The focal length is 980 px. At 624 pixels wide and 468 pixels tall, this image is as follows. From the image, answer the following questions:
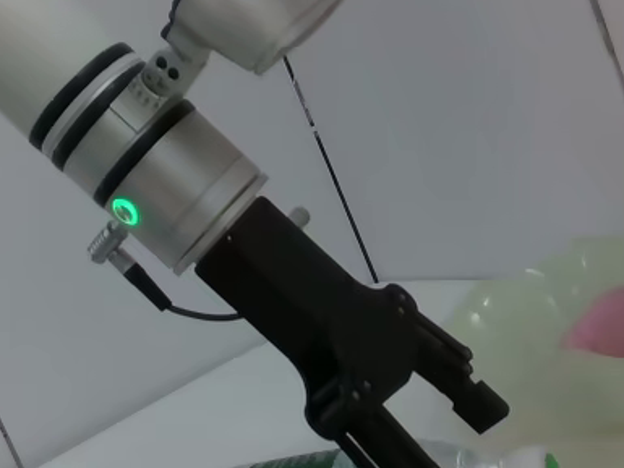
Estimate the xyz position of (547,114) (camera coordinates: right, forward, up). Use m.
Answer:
(0.172, 0.730, 0.088)

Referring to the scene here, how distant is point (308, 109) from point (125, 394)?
337mm

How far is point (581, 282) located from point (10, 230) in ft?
1.664

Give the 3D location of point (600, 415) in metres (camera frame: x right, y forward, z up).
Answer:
(0.146, 0.508, -0.092)

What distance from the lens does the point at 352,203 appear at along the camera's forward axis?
3.301 ft

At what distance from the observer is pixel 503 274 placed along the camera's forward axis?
0.852m

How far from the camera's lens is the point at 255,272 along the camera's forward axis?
0.380 meters

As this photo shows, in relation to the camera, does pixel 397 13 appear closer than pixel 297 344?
No

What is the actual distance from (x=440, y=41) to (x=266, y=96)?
242 mm

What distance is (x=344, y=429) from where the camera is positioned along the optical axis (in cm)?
38.5

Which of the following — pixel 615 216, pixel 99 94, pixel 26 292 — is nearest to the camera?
pixel 99 94

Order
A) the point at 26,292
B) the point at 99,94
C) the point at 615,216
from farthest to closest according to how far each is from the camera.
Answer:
the point at 26,292 → the point at 615,216 → the point at 99,94

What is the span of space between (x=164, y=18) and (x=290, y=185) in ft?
0.680

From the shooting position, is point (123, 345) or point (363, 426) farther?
point (123, 345)

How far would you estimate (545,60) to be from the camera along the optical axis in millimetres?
709

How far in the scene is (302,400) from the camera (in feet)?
2.491

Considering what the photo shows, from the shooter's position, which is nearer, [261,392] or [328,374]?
[328,374]

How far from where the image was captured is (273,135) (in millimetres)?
986

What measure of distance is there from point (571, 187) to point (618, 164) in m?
0.053

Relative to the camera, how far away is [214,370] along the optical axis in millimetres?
957

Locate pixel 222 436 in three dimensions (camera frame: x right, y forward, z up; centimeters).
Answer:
(-6.8, 75.2, -15.6)

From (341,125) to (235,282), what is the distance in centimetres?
59.5

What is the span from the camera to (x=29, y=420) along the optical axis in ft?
2.898
